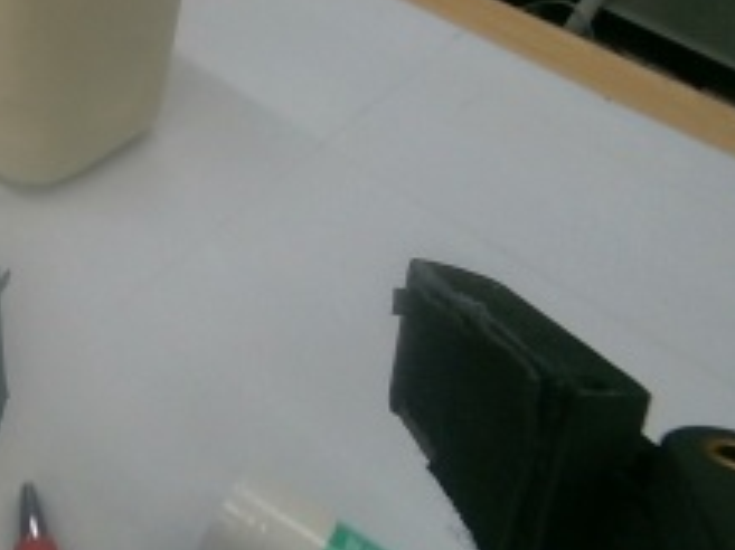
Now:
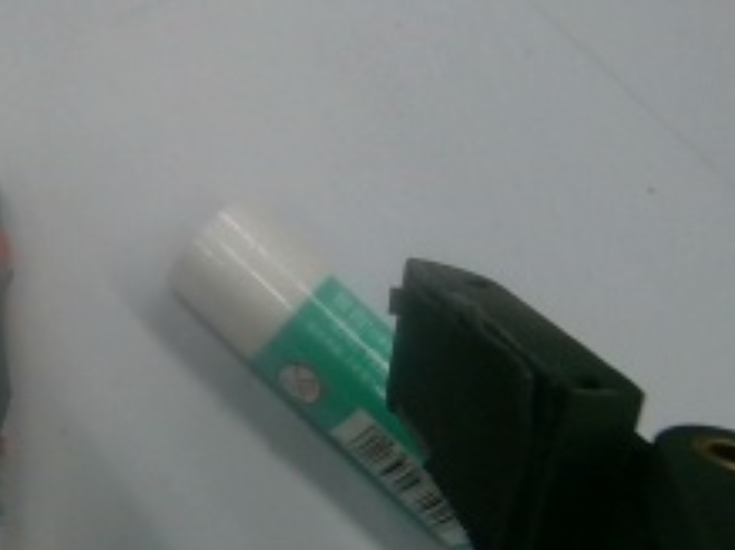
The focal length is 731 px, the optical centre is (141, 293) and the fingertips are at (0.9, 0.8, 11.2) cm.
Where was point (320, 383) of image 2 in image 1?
out of view
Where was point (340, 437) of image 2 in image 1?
out of view
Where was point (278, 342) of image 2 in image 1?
out of view
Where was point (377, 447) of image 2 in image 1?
out of view
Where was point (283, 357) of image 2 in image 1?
out of view
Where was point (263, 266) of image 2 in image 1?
[282, 529]
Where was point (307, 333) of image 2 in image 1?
out of view
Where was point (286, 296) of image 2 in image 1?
out of view
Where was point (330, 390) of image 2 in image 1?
out of view
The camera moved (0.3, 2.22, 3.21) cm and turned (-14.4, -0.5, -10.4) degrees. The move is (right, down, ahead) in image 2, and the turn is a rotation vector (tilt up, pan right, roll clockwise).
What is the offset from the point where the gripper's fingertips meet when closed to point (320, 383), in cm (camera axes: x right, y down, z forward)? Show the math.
In image 1: out of view, so can't triangulate
Depth by eye ~ 14.6 cm
Right of the camera = (x - centre x) * depth / focal length = (320 - 141) * 14.6 / 731 = 3.6 cm
Down from the camera = (y - centre y) * depth / focal length = (383 - 293) * 14.6 / 731 = 1.8 cm
Offset = (right, down, depth) - fingertips = (3.6, 1.8, 14.6) - (0.9, 0.8, 11.2) = (2.7, 1.0, 3.4) cm
Between the fingers? no
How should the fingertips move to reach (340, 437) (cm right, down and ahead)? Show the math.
In image 1: out of view, so can't triangulate
Depth by eye ~ 15.1 cm
Right of the camera = (x - centre x) * depth / focal length = (340 - 141) * 15.1 / 731 = 4.1 cm
Down from the camera = (y - centre y) * depth / focal length = (437 - 293) * 15.1 / 731 = 3.0 cm
Offset = (right, down, depth) - fingertips = (4.1, 3.0, 15.1) - (0.9, 0.8, 11.2) = (3.2, 2.2, 3.9) cm
Between the fingers? no
